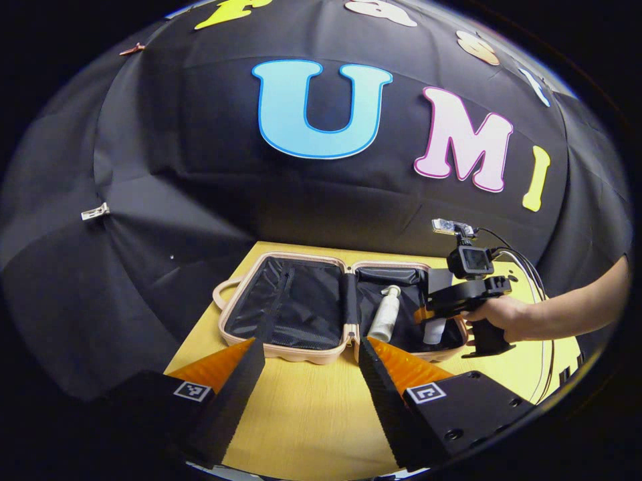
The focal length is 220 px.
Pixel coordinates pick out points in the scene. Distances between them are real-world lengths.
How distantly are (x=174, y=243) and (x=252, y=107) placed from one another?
1.731ft

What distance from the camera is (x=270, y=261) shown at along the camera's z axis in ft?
1.853

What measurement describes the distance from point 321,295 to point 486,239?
0.627m

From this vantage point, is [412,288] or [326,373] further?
[412,288]

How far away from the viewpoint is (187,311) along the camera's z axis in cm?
61.5

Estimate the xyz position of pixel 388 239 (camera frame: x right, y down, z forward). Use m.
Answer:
(0.210, -0.004, 0.645)

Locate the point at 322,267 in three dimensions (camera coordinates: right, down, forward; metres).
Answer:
(0.003, 0.081, 0.559)

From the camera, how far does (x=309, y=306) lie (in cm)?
42.6

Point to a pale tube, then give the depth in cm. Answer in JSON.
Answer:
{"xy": [433, 331], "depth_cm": 28.8}

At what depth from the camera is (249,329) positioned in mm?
348

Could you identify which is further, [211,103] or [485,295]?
[211,103]

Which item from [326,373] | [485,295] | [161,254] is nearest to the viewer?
[485,295]

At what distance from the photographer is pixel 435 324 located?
287mm

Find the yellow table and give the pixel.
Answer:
(307, 414)

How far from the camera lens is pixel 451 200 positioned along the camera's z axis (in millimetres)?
530

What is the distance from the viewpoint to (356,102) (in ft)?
1.313

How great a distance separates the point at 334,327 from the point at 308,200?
1.234 ft

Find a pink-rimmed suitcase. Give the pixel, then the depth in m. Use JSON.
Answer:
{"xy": [287, 353], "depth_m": 0.312}

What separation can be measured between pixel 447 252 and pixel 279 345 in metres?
0.630

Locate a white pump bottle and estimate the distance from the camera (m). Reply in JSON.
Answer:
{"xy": [384, 317], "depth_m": 0.391}

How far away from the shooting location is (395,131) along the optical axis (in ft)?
1.433
